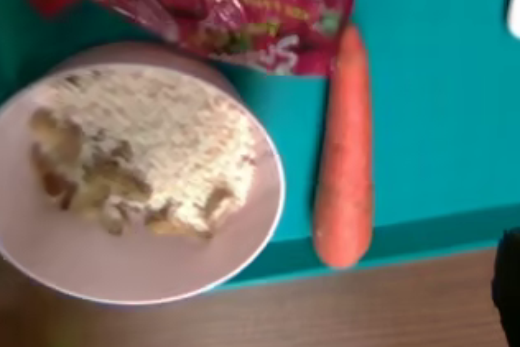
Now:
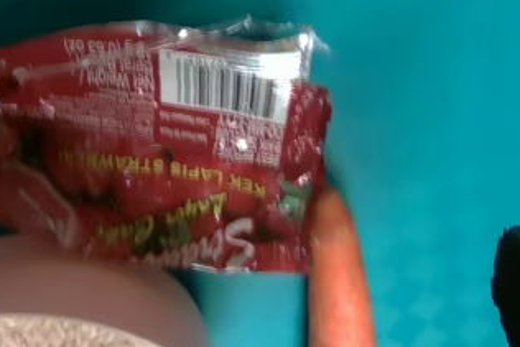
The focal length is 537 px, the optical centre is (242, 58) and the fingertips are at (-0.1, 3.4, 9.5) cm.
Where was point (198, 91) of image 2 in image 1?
out of view
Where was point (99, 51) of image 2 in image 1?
out of view
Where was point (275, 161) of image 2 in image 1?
out of view
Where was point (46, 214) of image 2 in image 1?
[157, 19]
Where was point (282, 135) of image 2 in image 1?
out of view
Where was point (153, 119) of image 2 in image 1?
out of view
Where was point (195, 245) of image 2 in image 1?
[255, 52]
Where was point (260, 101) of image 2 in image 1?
out of view
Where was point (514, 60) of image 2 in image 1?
out of view
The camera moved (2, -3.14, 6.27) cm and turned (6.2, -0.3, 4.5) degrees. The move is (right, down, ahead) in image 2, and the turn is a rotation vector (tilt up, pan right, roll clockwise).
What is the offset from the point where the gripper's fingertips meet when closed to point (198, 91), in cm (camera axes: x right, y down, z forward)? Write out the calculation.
Same point in image 1: out of view, so can't triangulate
Depth by eye ≈ 13.7 cm
Right of the camera = (x − centre x) × depth / focal length = (198 − 242) × 13.7 / 537 = -1.1 cm
Down from the camera = (y − centre y) × depth / focal length = (91 − 58) × 13.7 / 537 = 0.8 cm
Offset = (right, down, depth) − fingertips = (-1.1, 0.8, 13.7) − (-0.1, 3.4, 9.5) = (-1.0, -2.6, 4.2) cm
If I closed now, would that point be between the fingertips? no
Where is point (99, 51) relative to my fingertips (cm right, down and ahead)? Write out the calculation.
Same point in image 1: out of view, so can't triangulate
Depth by eye ≈ 13.3 cm
Right of the camera = (x − centre x) × depth / focal length = (99 − 242) × 13.3 / 537 = -3.5 cm
Down from the camera = (y − centre y) × depth / focal length = (51 − 58) × 13.3 / 537 = -0.2 cm
Offset = (right, down, depth) − fingertips = (-3.5, -0.2, 13.3) − (-0.1, 3.4, 9.5) = (-3.4, -3.6, 3.8) cm
If I closed now, would that point be between the fingertips? no
